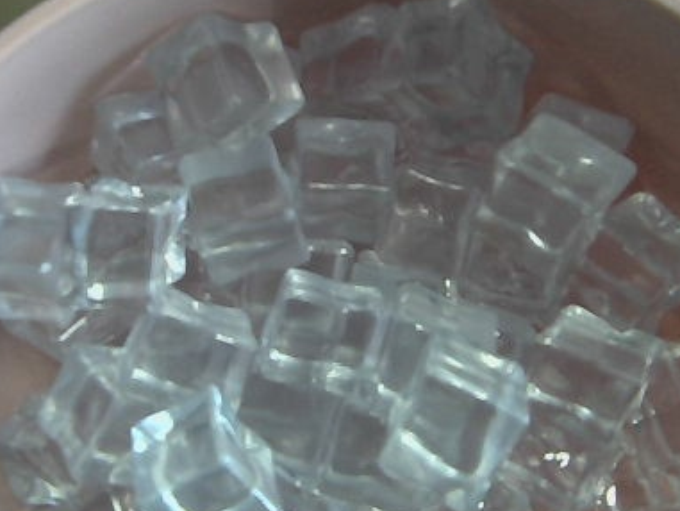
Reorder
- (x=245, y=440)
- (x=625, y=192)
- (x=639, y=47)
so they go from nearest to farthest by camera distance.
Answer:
(x=639, y=47) → (x=245, y=440) → (x=625, y=192)

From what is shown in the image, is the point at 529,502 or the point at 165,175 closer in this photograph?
the point at 165,175

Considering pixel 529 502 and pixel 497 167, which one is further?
pixel 529 502

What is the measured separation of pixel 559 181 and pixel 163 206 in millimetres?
82

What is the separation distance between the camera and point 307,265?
7.23 inches

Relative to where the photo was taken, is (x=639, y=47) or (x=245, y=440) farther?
(x=245, y=440)

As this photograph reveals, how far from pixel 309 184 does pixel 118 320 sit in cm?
5.0

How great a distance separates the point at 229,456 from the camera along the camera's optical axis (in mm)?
156

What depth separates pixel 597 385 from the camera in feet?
0.609

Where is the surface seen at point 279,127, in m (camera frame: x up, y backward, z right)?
(0.028, -0.179, -0.013)

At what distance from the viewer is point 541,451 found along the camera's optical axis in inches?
7.53

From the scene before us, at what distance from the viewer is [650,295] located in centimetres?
18.9

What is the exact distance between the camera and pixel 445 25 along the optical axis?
0.163 m

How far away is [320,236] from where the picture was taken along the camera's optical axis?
183mm

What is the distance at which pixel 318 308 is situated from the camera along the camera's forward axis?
0.181 meters

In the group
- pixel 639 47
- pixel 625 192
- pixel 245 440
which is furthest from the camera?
pixel 625 192

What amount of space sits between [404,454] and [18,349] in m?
0.101

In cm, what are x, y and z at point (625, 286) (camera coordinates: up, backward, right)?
(-0.7, -18.9, 6.4)

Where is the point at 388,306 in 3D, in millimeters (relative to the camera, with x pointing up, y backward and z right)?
(-11, -182, 10)

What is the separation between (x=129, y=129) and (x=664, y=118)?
4.39 inches

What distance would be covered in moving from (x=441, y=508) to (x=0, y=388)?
0.108m

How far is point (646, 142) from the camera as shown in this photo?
183 mm
